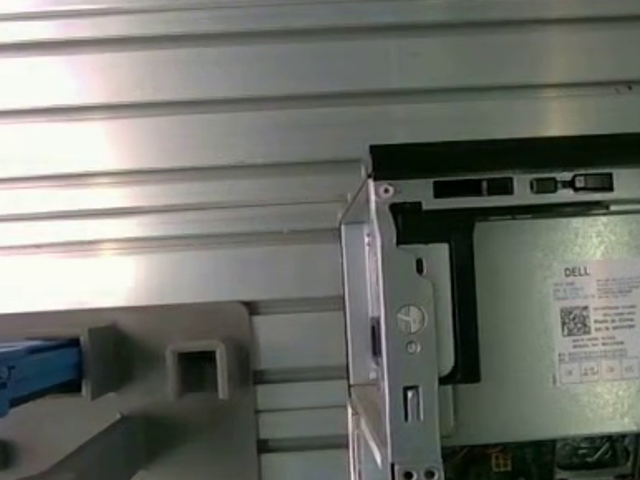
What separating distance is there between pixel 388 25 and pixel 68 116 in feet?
0.637

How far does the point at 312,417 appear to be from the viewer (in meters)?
0.372

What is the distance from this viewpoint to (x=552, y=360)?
8.67 inches

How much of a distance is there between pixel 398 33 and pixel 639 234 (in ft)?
0.702

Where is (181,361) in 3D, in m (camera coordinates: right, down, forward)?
(-0.072, 0.063, 0.336)

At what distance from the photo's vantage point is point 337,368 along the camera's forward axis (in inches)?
14.77

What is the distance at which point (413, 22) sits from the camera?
391mm

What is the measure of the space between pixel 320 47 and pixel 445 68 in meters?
0.074

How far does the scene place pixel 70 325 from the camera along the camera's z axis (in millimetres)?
369

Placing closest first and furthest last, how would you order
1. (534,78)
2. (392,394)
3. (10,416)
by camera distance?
(392,394) → (10,416) → (534,78)

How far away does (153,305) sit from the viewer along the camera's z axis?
0.370 metres

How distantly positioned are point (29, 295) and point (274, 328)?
142 mm

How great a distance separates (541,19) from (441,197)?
0.232 m

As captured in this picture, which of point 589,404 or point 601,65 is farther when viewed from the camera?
point 601,65

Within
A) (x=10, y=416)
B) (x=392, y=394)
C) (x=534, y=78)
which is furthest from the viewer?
(x=534, y=78)

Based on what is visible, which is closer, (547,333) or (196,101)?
(547,333)

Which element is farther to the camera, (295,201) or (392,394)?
(295,201)

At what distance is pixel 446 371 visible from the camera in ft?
0.679

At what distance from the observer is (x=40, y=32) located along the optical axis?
1.263ft

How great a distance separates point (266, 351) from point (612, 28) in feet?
0.918

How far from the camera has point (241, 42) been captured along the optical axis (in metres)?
0.387

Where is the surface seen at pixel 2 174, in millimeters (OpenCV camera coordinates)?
(-184, -38, 379)

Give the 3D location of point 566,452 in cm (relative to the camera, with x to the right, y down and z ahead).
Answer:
(13.4, 11.6, 35.0)
